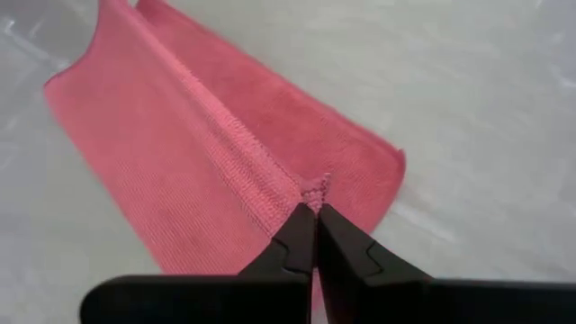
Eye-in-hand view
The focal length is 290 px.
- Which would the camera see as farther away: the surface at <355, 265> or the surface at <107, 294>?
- The surface at <355, 265>
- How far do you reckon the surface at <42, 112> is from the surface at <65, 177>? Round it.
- Roughly 9 cm
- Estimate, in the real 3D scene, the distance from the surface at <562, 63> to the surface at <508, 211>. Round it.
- Roughly 10 cm
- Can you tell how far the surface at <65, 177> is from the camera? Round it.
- Roughly 24 cm
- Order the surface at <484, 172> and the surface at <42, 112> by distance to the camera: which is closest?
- The surface at <484, 172>
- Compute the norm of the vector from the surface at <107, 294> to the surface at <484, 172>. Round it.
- Roughly 20 cm
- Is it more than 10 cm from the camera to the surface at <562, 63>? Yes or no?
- Yes
